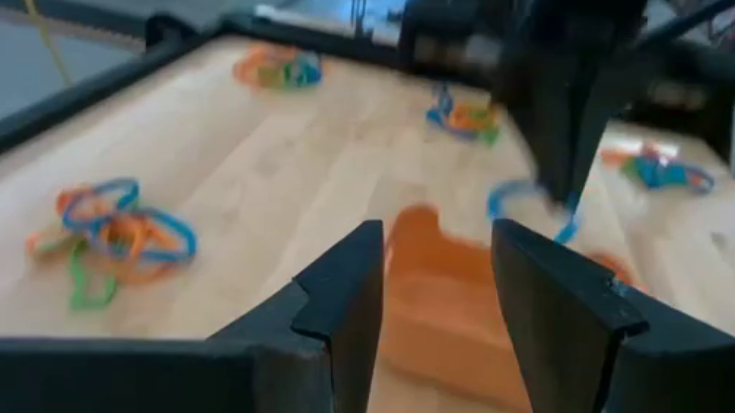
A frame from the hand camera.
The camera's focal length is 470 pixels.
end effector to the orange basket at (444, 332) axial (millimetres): 97
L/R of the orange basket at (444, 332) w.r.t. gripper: right
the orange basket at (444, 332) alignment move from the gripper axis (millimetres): right 14, down 103
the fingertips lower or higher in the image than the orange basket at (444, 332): higher
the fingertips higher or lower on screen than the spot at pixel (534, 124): lower
